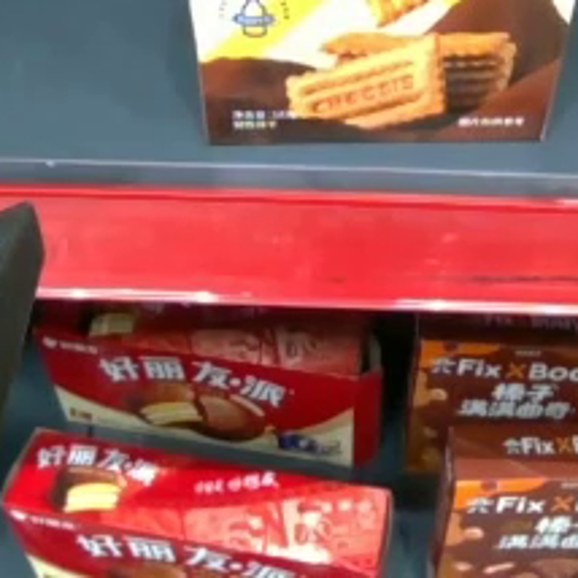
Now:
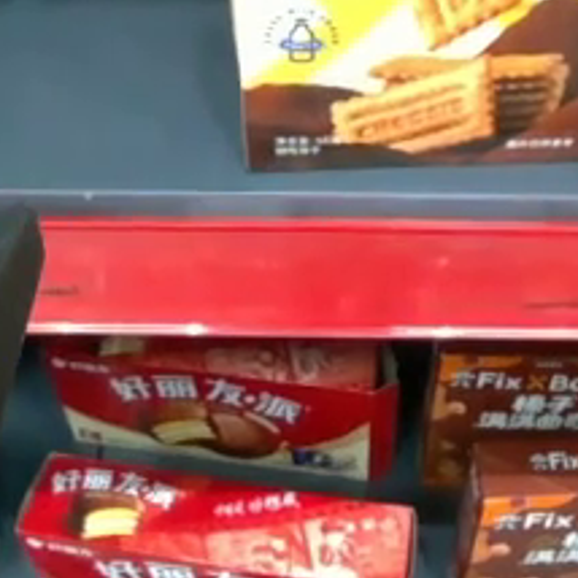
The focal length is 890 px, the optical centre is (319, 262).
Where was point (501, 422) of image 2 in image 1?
[482, 410]
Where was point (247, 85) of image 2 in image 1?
[203, 58]
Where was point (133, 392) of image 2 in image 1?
[122, 373]
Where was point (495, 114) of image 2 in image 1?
[446, 92]
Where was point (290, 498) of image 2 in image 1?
[269, 478]
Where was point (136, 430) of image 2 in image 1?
[125, 411]
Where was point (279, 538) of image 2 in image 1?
[256, 516]
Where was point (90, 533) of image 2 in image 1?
[72, 507]
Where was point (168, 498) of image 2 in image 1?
[150, 475]
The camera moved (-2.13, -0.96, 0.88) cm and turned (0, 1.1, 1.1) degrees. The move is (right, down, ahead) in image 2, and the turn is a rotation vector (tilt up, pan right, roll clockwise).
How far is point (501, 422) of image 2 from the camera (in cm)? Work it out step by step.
In image 1: (482, 410)
Lens distortion: small
Corrected for the turn = (482, 410) rotated by (0, -1.1, -1.1) degrees = (467, 407)
Shift in x = 467 - 501 = -34 px
Pixels from centre = 467 - 319 = 148 px
Depth = (focal length * move right - pixels from centre * move ahead) / shift = (890 * (-2.13) - 148 * 0.88) / (-34) = (-1895.7 - 130.24) / (-34) = -2025.94 / (-34) = 59.6 cm
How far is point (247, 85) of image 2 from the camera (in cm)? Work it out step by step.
In image 1: (203, 58)
Lens distortion: small
Corrected for the turn = (203, 58) rotated by (0, -1.1, -1.1) degrees = (182, 60)
Shift in x = 182 - 247 = -65 px
Pixels from centre = 182 - 319 = -137 px
Depth = (focal length * move right - pixels from centre * move ahead) / shift = (890 * (-2.13) - (-137) * 0.88) / (-65) = (-1895.7 - (-120.56)) / (-65) = -1775.14 / (-65) = 27.3 cm
